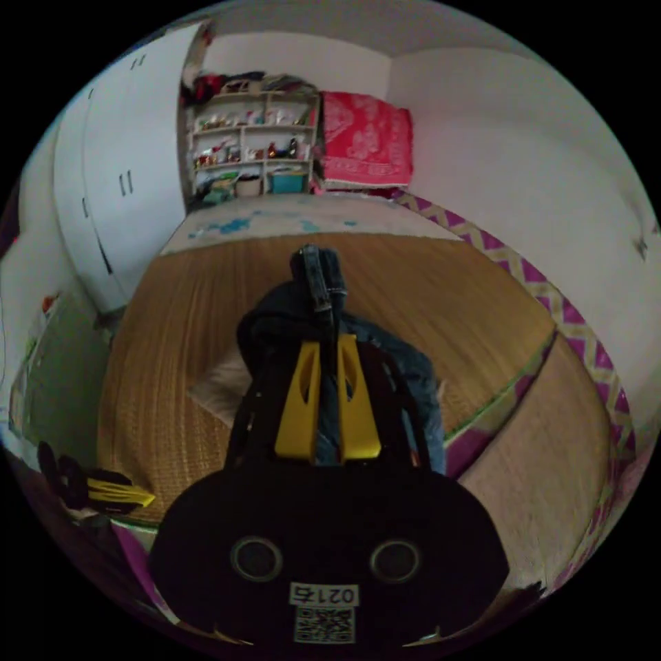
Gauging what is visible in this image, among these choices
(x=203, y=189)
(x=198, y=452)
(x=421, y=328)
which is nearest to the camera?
(x=198, y=452)

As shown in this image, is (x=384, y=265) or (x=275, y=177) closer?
(x=384, y=265)

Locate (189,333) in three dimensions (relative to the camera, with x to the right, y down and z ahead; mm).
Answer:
(-368, -8, 424)

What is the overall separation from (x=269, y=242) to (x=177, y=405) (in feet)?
2.355

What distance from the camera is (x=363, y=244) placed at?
2.775ft

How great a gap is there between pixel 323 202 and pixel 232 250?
999 millimetres

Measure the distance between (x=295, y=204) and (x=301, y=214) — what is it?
30.5cm

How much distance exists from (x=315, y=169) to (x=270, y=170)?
44.5 cm

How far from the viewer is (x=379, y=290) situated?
0.613 metres

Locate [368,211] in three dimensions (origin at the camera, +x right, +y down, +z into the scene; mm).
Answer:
(263, -947, 1297)

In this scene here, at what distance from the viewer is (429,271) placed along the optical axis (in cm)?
76.5

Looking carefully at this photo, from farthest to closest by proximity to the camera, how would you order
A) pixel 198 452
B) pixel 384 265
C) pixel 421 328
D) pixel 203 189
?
pixel 203 189 > pixel 384 265 > pixel 421 328 > pixel 198 452

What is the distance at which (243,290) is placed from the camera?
544 millimetres

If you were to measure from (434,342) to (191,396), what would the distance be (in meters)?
0.600

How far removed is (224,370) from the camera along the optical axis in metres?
0.370

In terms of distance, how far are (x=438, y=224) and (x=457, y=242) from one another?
402 millimetres

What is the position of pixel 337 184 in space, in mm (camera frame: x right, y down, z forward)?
(42, -1388, 1488)

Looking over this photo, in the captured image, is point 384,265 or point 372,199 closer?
point 384,265

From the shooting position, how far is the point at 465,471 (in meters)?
0.289

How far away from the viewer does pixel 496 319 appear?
24.52 inches

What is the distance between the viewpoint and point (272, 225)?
0.916 m

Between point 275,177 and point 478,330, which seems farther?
point 275,177

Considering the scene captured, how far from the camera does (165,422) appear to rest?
28.5cm
